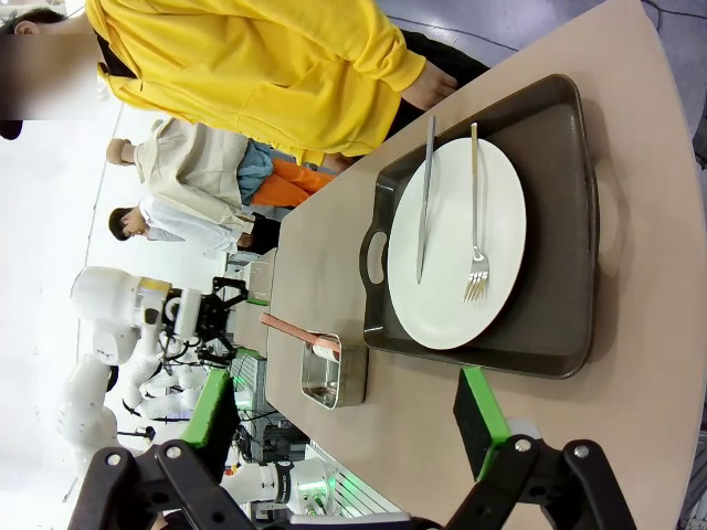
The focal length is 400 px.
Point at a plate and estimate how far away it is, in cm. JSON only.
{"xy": [433, 311], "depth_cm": 49.5}
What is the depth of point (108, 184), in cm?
409.3
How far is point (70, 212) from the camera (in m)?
3.87
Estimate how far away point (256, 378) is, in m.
2.13
